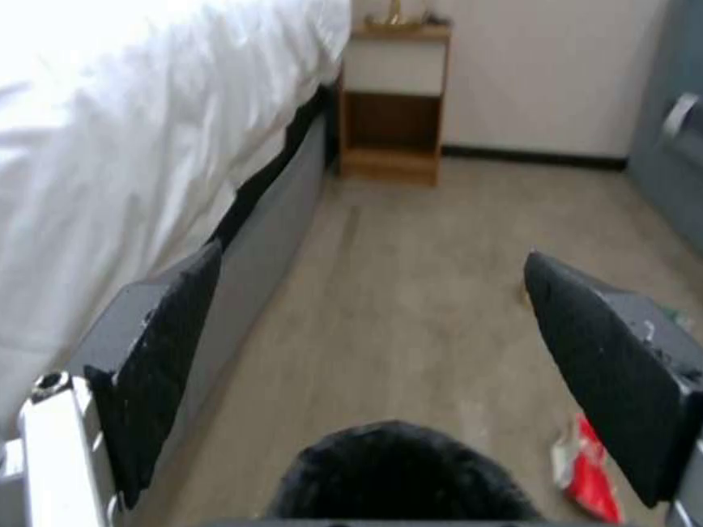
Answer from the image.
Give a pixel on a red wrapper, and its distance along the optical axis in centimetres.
(589, 473), 65 cm
